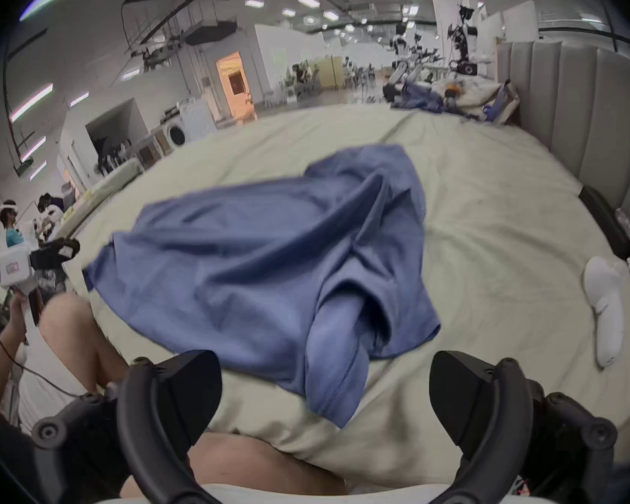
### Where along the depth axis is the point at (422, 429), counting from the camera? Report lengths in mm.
Maybe 98mm.

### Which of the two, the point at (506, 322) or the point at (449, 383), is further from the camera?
Looks like the point at (506, 322).

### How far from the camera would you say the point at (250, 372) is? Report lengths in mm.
Roughly 153mm.

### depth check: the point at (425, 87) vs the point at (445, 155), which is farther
The point at (425, 87).

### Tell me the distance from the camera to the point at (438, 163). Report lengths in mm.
I'd estimate 314mm.

